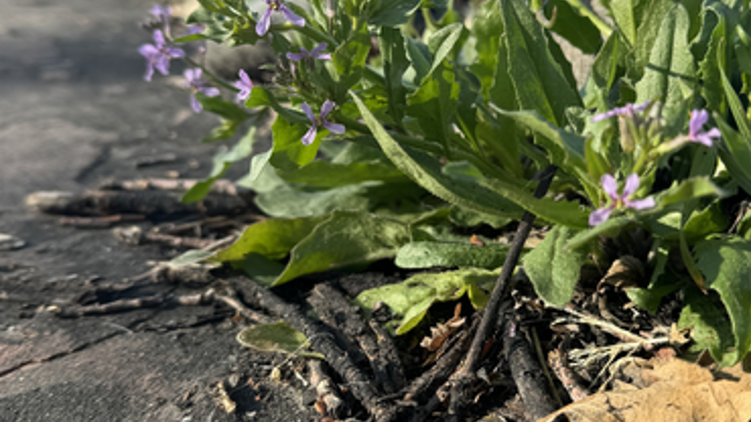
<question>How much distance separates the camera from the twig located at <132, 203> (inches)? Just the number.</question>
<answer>17.2</answer>
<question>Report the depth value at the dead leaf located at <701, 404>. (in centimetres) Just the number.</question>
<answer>30.2</answer>
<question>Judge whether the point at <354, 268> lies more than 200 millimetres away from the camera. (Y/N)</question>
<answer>Y</answer>
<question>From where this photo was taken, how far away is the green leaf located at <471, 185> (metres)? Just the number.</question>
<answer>0.349</answer>
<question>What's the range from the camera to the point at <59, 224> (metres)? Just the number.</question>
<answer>0.433</answer>
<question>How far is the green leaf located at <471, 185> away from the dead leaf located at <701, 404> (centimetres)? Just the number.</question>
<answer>8.6</answer>
